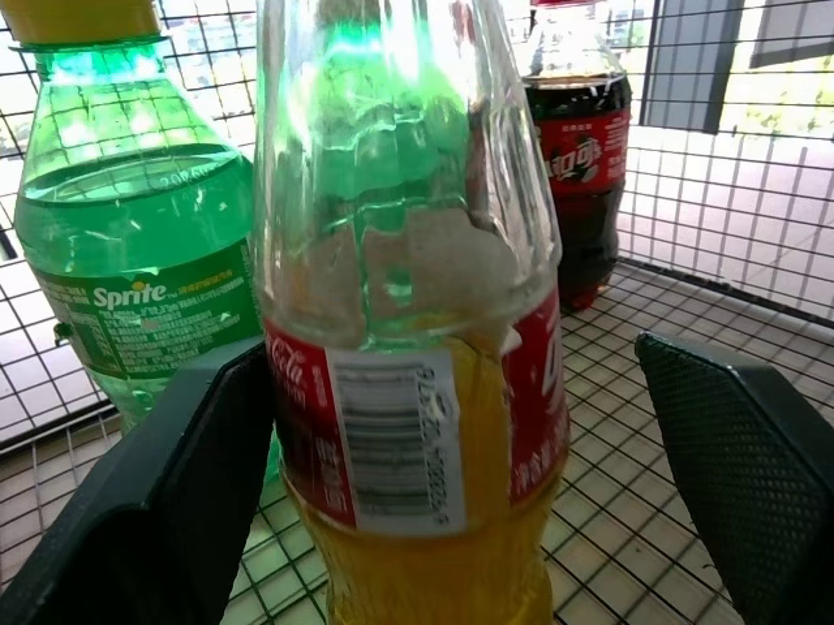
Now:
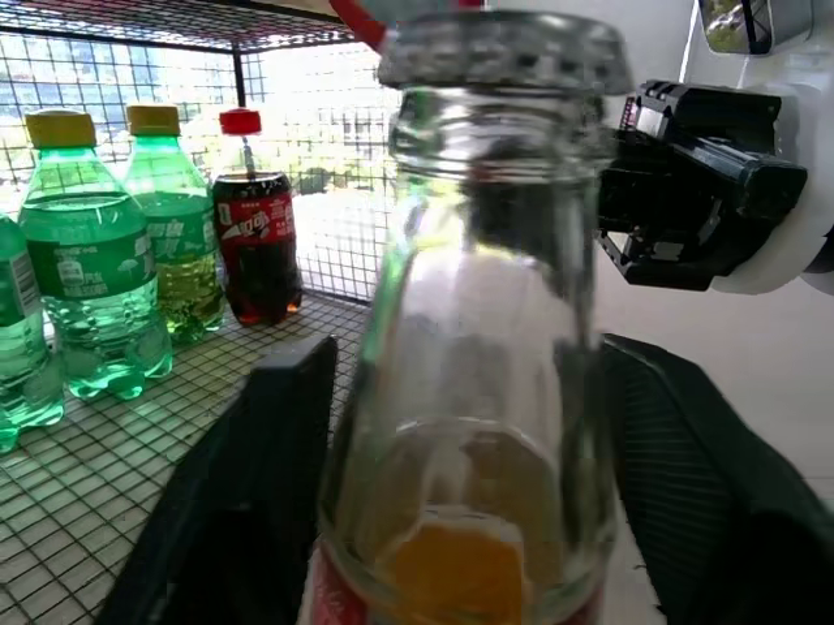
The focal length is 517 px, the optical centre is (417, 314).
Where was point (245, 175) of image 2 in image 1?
[567, 77]
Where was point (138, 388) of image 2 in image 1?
hidden
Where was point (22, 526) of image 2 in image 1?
out of view
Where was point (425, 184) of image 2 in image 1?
out of view
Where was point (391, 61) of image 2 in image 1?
out of view
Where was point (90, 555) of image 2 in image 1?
out of view
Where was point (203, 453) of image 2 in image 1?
on the gripper
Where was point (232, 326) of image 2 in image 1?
hidden
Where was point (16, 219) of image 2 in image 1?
[253, 157]
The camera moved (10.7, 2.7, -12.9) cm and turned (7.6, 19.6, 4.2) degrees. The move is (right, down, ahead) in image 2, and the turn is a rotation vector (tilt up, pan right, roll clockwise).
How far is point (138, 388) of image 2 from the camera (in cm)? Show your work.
Match in image 1: hidden, so can't triangulate
Estimated depth ≈ 31.8 cm
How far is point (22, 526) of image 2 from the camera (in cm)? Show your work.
Match in image 1: out of view, so can't triangulate
Estimated depth ≈ 21.9 cm
